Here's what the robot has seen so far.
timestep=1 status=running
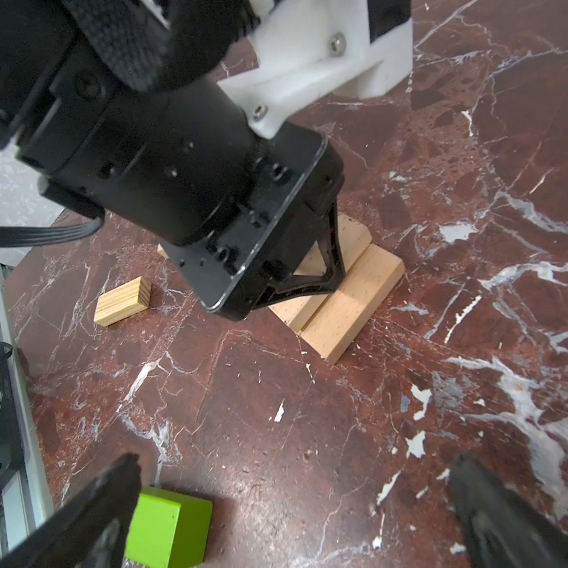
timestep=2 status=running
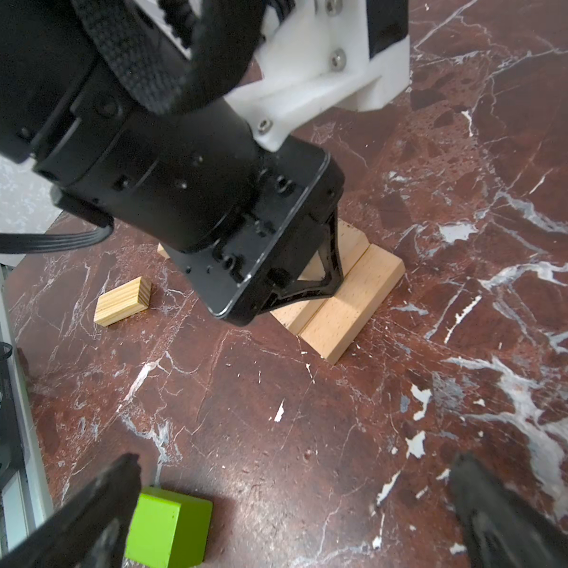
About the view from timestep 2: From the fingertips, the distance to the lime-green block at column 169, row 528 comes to thirteen centimetres.
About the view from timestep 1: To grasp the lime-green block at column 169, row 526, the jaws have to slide left.
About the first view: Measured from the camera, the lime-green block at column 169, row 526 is eighteen centimetres away.
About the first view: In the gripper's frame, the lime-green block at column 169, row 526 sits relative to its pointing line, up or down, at ten centimetres down.
